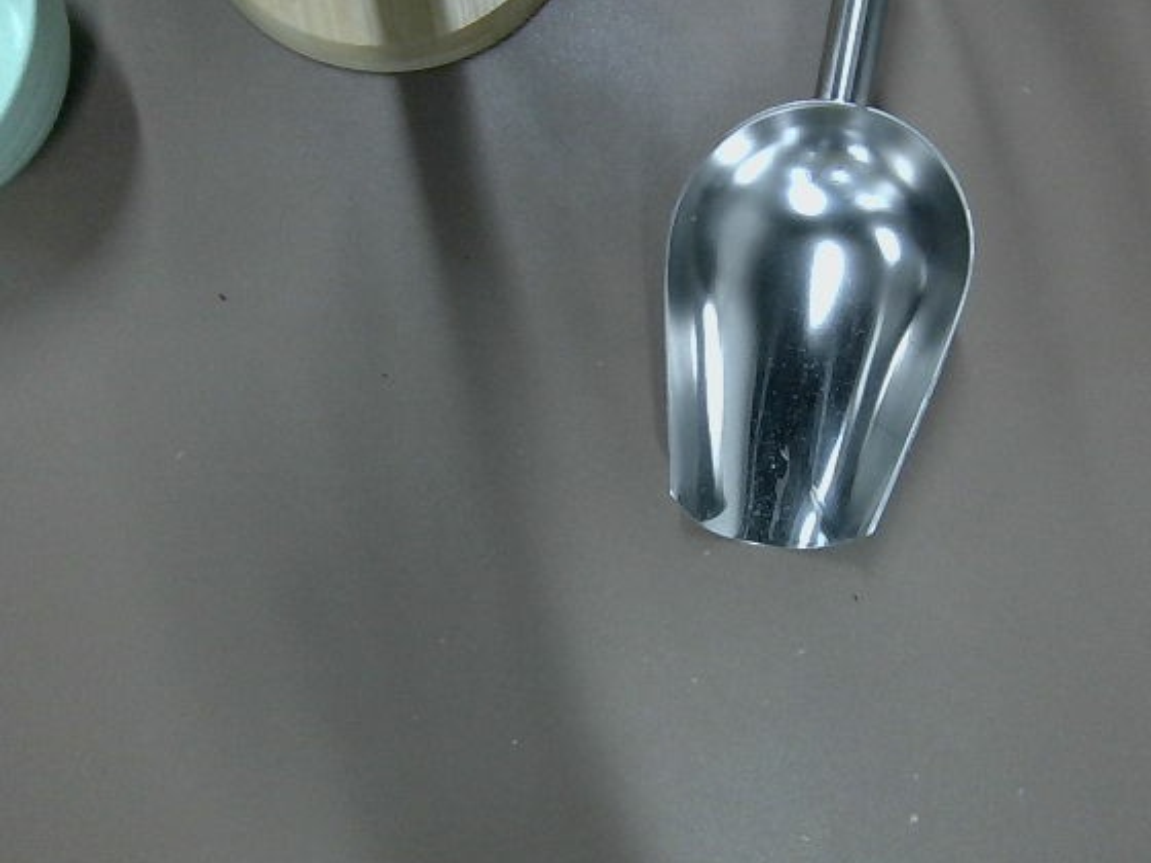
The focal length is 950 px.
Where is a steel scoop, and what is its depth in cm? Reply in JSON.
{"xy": [819, 249], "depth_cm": 30.4}
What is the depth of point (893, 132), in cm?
29.3
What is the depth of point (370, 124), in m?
0.344
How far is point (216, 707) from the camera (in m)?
0.336
